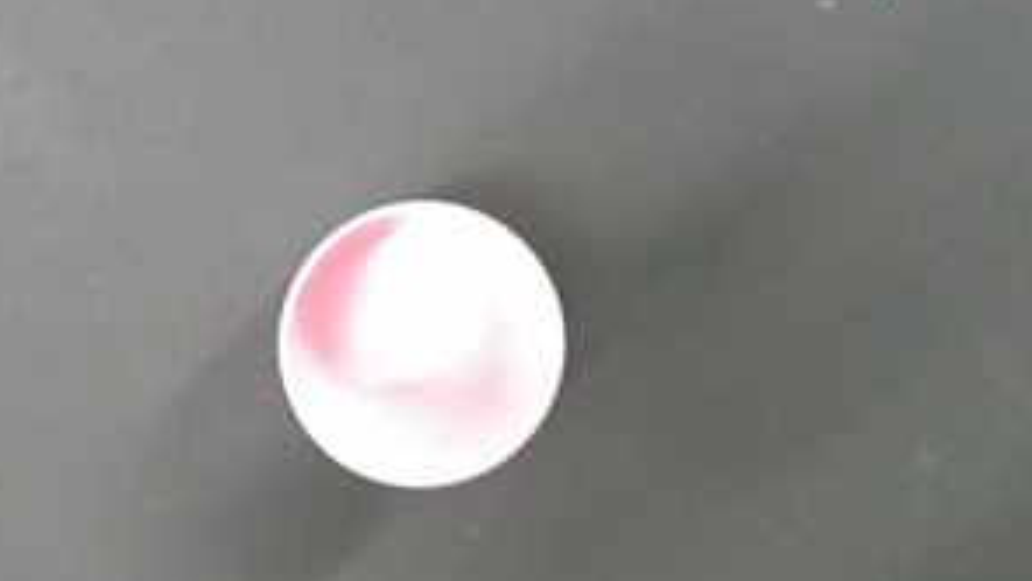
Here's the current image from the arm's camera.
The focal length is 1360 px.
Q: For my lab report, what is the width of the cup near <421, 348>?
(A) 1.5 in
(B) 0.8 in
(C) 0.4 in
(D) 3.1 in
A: (D) 3.1 in
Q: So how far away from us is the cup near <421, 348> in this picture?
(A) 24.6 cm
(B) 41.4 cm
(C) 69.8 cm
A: (B) 41.4 cm
